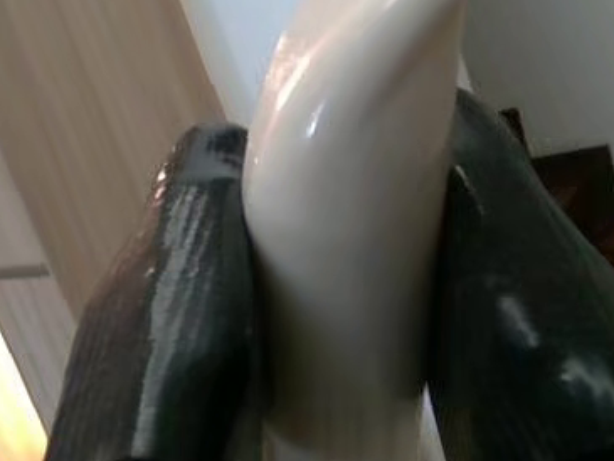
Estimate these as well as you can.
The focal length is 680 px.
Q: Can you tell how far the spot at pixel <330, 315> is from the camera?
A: about 6.9 cm
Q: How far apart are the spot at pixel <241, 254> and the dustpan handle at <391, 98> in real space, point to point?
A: about 2.0 cm
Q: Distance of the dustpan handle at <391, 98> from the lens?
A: about 5.8 cm
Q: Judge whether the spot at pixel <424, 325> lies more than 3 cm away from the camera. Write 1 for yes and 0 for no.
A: 1
